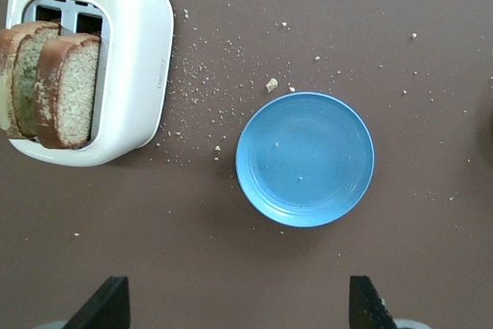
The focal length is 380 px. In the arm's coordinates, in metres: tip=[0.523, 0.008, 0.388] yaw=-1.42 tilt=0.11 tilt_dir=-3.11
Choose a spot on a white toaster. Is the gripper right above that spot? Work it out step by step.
White toaster: at (130, 51)
Spot straight below the gripper: (260, 132)
Offset right in the image ≈ -0.128 m
Offset up in the image ≈ 0.110 m
Image right, in the arm's axes = (cos(yaw), sin(yaw)) = (cos(-1.42), sin(-1.42)) = (0.150, -0.989)
Image up, in the arm's axes = (-sin(yaw), cos(yaw)) = (0.989, 0.150)
Move = offset right × image right + offset up × image up = -0.128 × (0.150, -0.989) + 0.110 × (0.989, 0.150) = (0.090, 0.143) m
New position = tip + move = (0.523, 0.008) + (0.090, 0.143) = (0.613, 0.151) m
Length of the move = √(0.090² + 0.143²) = 0.169 m
Lined up (within 0.02 m)? 0.169 ≥ 0.02, so no
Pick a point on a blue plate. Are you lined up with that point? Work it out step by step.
Blue plate: at (304, 158)
Spot straight below the gripper: (260, 132)
Offset right in the image ≈ 0.065 m
Offset up in the image ≈ -0.041 m
Image right, in the arm's axes = (cos(yaw), sin(yaw)) = (cos(-1.42), sin(-1.42)) = (0.150, -0.989)
Image up, in the arm's axes = (-sin(yaw), cos(yaw)) = (0.989, 0.150)
Move = offset right × image right + offset up × image up = 0.065 × (0.150, -0.989) + (-0.041) × (0.989, 0.150) = (-0.031, -0.070) m
New position = tip + move = (0.523, 0.008) + (-0.031, -0.070) = (0.492, -0.062) m
Length of the move = √((-0.031)² + (-0.070)²) = 0.077 m
Lined up (within 0.02 m)? 0.077 ≥ 0.02, so no
